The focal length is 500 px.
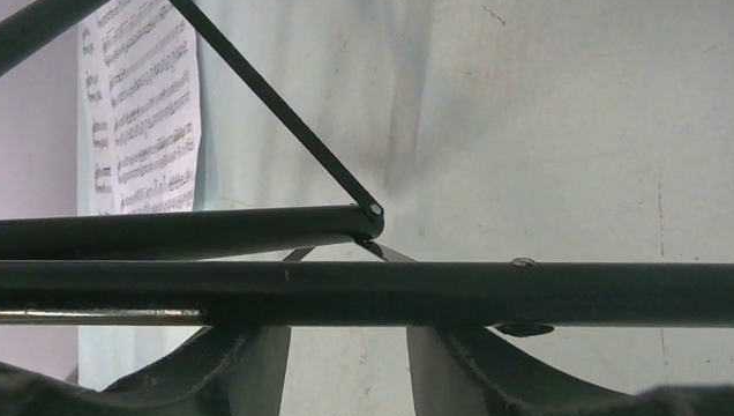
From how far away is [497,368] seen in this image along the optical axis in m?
0.08

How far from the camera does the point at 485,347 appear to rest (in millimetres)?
91

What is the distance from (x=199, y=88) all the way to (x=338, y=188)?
178 mm

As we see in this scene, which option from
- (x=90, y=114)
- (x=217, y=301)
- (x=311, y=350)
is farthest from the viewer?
(x=90, y=114)

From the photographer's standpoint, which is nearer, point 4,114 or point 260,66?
point 260,66

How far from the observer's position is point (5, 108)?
616 millimetres

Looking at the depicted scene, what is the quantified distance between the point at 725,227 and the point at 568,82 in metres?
0.08

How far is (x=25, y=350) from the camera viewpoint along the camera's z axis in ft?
2.22

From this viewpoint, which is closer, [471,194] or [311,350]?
[471,194]

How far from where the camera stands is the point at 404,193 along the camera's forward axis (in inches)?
10.45

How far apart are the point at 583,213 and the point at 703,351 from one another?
0.06 meters

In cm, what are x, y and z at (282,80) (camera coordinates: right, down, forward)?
(-5.7, -8.4, 33.2)

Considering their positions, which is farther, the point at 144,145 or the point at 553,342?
the point at 144,145

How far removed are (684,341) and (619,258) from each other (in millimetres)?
36

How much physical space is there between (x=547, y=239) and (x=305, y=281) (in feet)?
0.48

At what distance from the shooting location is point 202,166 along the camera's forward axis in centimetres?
40.3

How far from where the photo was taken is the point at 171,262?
102 millimetres

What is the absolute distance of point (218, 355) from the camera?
0.09 m

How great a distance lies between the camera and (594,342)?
0.661 feet

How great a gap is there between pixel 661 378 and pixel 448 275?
13.8 cm

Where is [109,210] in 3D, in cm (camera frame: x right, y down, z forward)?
(-28.9, 0.3, 54.7)

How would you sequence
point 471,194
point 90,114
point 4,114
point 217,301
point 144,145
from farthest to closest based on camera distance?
point 4,114 → point 90,114 → point 144,145 → point 471,194 → point 217,301

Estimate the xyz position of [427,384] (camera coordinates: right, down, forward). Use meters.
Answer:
(0.013, 0.039, 0.108)
